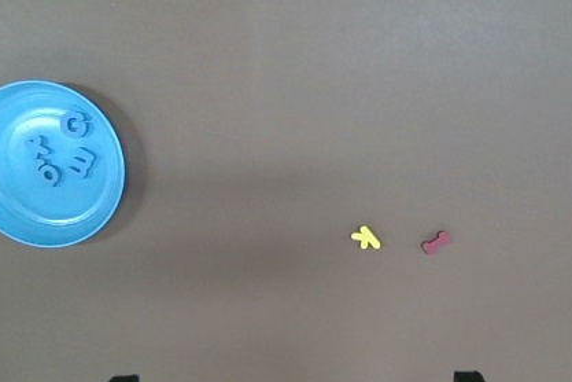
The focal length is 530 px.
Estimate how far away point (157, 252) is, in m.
0.662
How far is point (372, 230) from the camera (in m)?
0.648
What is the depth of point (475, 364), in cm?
67.9
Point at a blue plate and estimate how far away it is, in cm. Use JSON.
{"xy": [41, 160], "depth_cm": 63.4}
